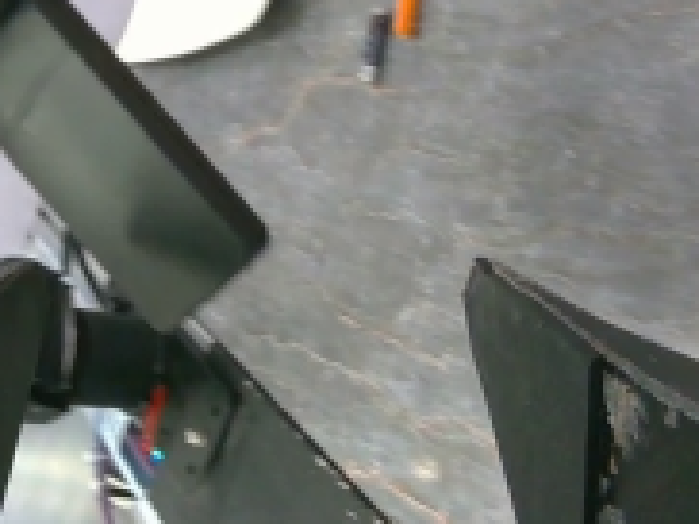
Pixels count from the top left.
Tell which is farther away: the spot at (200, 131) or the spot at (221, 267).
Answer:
It's the spot at (200, 131).
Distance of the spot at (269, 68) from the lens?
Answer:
Close to 48.8cm.
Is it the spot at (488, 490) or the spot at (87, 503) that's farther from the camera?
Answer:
the spot at (87, 503)
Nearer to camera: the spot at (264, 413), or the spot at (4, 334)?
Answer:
The closer one is the spot at (4, 334).
